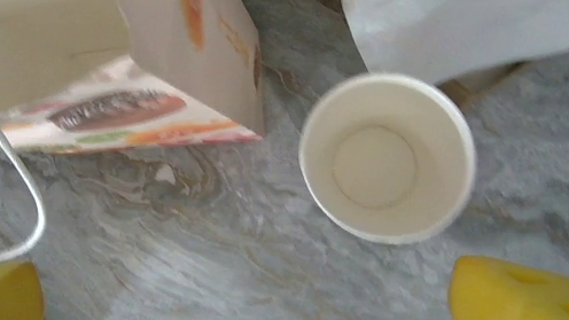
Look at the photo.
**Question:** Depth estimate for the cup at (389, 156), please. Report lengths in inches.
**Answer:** 13.1 in

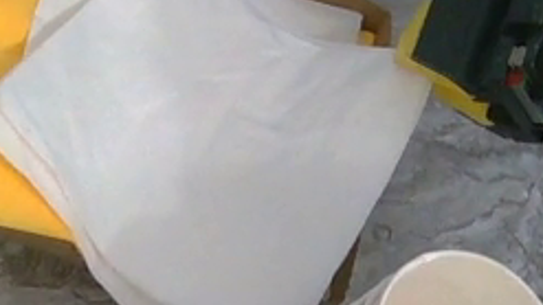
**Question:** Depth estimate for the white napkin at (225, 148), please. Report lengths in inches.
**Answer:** 18.8 in

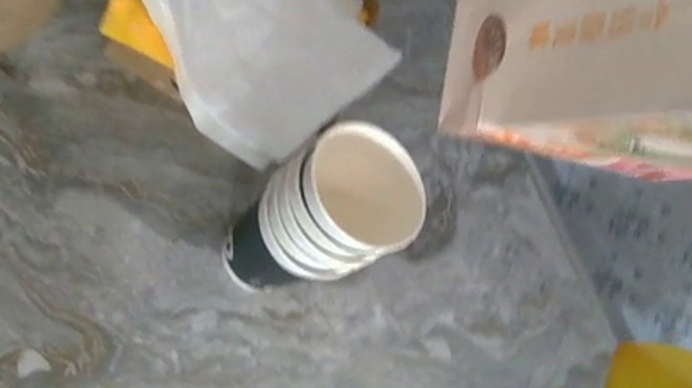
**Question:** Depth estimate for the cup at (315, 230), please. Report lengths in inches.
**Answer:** 16.8 in

